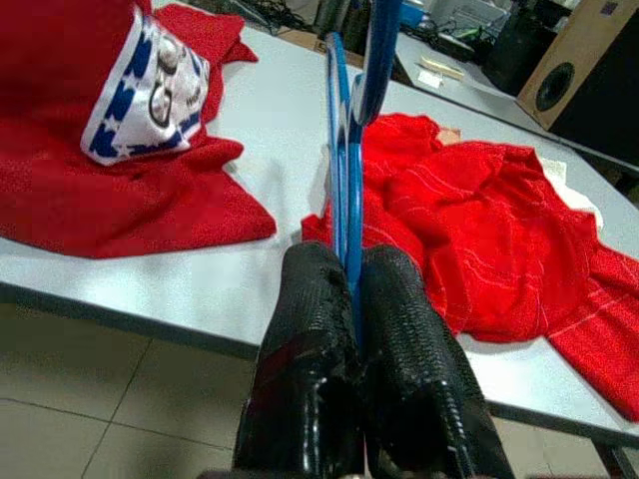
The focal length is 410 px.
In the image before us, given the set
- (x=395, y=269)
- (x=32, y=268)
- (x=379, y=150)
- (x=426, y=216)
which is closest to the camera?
(x=395, y=269)

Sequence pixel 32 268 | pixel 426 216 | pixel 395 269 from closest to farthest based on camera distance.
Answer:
pixel 395 269 < pixel 32 268 < pixel 426 216

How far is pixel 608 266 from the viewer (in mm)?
407

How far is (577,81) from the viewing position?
0.864 meters

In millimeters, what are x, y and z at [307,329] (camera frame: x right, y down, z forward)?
(-1, 14, 61)

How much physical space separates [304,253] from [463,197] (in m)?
0.301

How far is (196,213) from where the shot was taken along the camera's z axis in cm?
27.4

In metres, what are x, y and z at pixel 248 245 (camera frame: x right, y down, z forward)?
(-0.047, 0.007, 0.282)

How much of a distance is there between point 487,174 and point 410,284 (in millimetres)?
343

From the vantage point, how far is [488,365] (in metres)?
0.263

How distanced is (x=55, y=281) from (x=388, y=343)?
0.207 meters

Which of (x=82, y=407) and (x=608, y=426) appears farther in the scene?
(x=82, y=407)

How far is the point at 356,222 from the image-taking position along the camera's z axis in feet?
0.276

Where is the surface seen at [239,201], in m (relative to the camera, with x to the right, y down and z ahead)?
(-0.057, -0.026, 0.300)

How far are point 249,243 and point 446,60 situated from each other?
1.219 m

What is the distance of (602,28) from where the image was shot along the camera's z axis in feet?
2.766

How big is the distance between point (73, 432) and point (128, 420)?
0.096m

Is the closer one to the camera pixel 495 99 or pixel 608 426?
pixel 608 426

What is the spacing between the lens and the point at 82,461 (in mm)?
761

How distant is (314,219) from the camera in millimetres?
297

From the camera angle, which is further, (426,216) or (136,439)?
(136,439)

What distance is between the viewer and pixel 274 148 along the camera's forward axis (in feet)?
1.337

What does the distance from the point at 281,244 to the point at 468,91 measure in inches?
34.14
